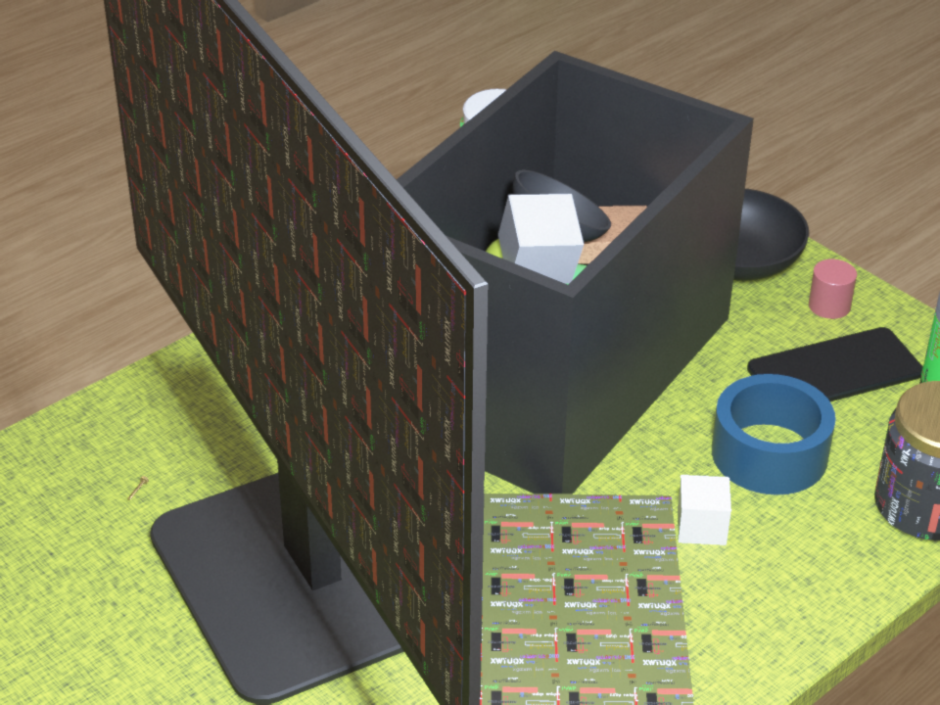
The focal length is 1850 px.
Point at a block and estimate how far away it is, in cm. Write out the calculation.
Location: (541, 234)
Opposite edges: (502, 221), (583, 242)
Size in the image = √((583 - 502)² + (242 - 221)²) = 84 px
Real size ≈ 7.0 cm
Depth = focal length × real size / size in the image = 1850 × 7.0 / 84 = 154.2 cm
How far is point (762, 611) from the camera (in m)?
1.441
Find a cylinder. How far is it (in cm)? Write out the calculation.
Location: (832, 289)
Opposite edges: (827, 317), (837, 259)
Size in the image = √((837 - 827)² + (317 - 259)²) = 59 px
Real size ≈ 5.5 cm
Depth = focal length × real size / size in the image = 1850 × 5.5 / 59 = 172.5 cm
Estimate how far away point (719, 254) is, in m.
1.632
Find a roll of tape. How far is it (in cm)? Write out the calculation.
Location: (768, 457)
Opposite edges: (714, 424), (830, 444)
Size in the image = √((830 - 714)² + (444 - 424)²) = 118 px
Real size ≈ 9.6 cm
Depth = focal length × real size / size in the image = 1850 × 9.6 / 118 = 150.5 cm
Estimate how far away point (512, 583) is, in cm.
144.1
